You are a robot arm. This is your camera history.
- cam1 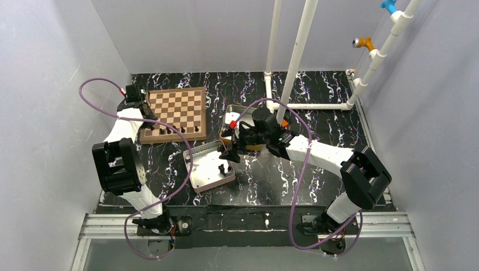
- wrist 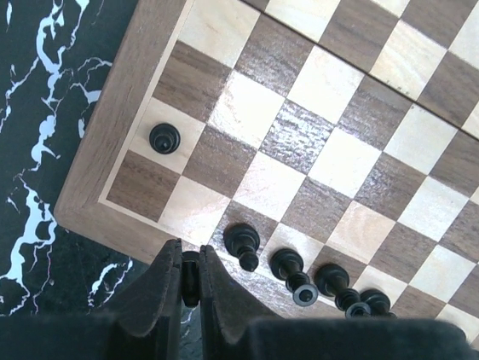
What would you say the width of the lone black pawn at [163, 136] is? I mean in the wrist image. Roughly 0.6 in.
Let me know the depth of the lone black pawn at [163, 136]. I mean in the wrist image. Roughly 7.1 in.
